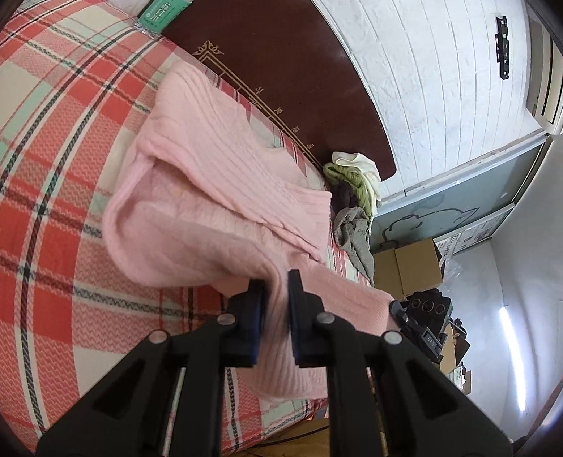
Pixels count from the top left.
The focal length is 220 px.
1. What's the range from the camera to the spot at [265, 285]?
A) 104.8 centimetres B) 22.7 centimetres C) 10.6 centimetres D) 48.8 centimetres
C)
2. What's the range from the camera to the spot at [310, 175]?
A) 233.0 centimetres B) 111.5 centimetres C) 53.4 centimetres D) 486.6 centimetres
C)
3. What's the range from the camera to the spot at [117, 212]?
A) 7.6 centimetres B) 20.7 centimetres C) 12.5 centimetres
C)
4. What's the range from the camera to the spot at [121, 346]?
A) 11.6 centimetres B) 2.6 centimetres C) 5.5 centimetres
A)
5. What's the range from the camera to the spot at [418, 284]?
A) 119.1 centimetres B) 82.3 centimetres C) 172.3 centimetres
A)
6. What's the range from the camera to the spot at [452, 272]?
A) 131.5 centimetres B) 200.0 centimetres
A)
